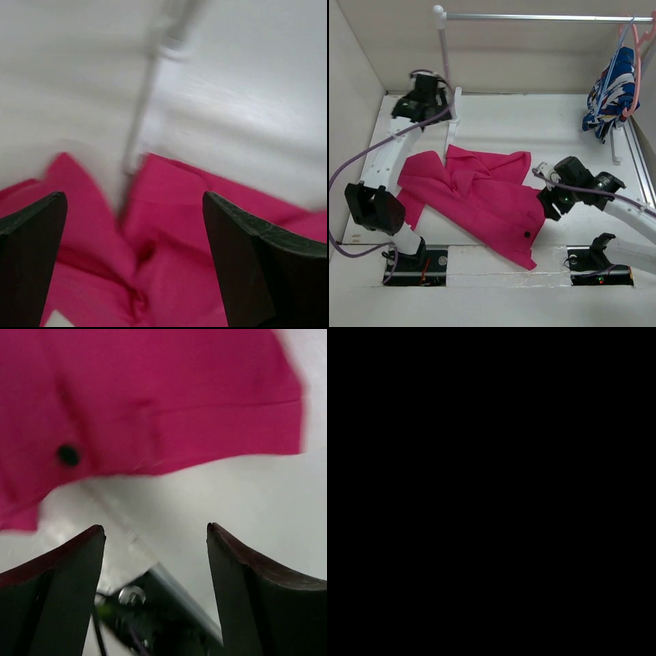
**fingertips to the trousers at (183, 232), forward component along the gripper's pointing direction only?**
7.5 cm.

**how much left or right till im lined up with the trousers at (183, 232)**
Right 5.8 cm.

